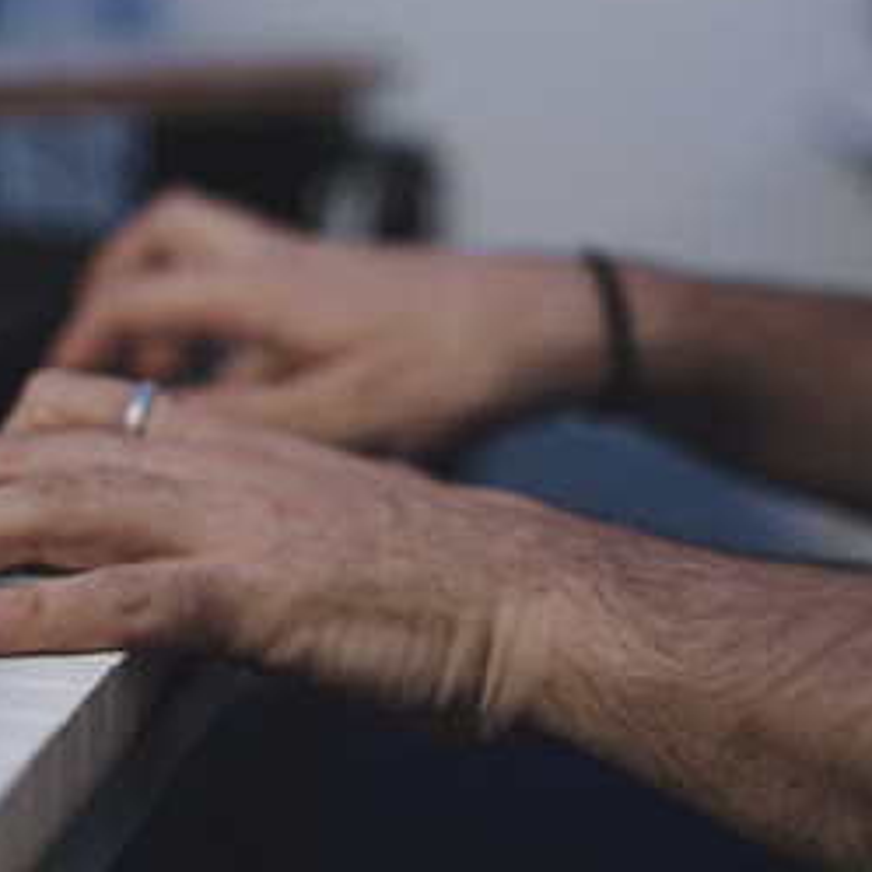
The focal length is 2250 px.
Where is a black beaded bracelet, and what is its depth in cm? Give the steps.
Location: (614, 337)
Edges: (597, 250), (625, 411)
Apparent size = sqrt((625 - 597)**2 + (411 - 250)**2) = 163 px
True size ~ 5.6 cm
Distance from the camera = focal length * true size / apparent size = 2250 * 5.6 / 163 = 77.3 cm
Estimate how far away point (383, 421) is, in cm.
71.7
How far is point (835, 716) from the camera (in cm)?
51.0
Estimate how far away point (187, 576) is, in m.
0.519
